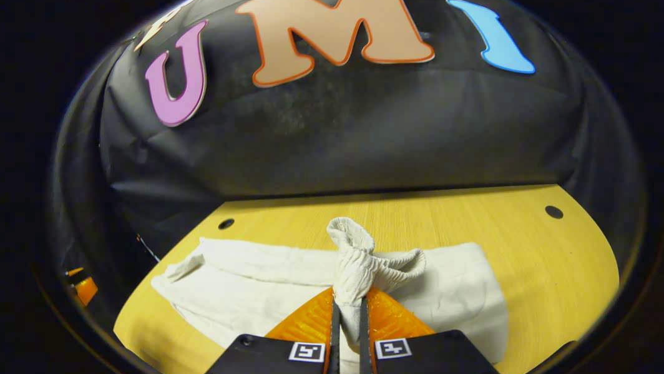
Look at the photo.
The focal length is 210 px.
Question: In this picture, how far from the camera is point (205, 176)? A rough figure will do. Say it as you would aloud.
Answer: Four hundred fifty-seven millimetres.

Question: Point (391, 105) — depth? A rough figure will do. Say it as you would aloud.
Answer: Three hundred eleven millimetres.

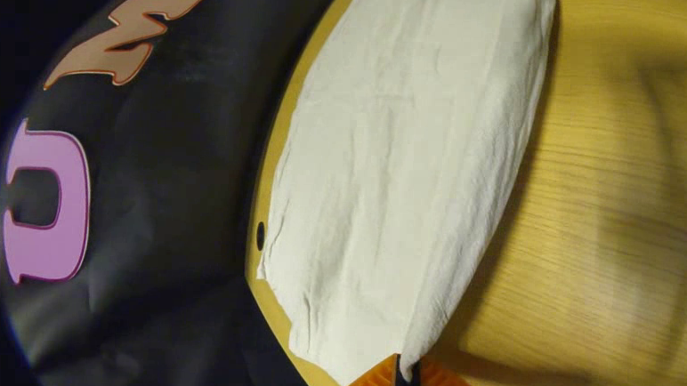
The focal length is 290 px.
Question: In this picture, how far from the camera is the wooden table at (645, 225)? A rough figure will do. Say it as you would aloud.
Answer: Fifty-six millimetres.

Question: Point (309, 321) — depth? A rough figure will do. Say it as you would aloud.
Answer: Two hundred forty-one millimetres.

